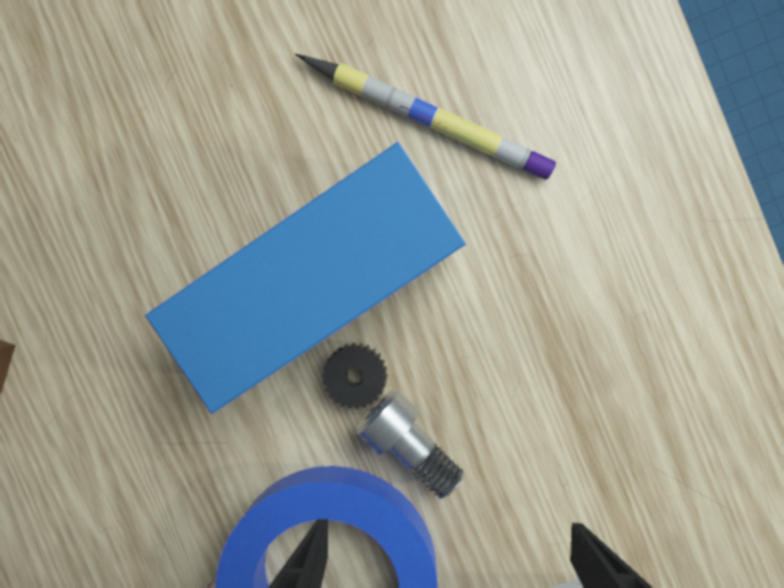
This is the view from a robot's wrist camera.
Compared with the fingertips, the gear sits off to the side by 4.0 cm left.
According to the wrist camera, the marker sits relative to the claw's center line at 14.4 cm up.
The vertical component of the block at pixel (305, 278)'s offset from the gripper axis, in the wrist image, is 6.7 cm up.
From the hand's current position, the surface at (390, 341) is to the left.
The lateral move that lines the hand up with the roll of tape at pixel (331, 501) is 4.9 cm left.
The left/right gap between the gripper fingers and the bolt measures 1.0 cm left.
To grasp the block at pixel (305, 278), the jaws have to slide left.
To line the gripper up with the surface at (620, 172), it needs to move 10.1 cm right.
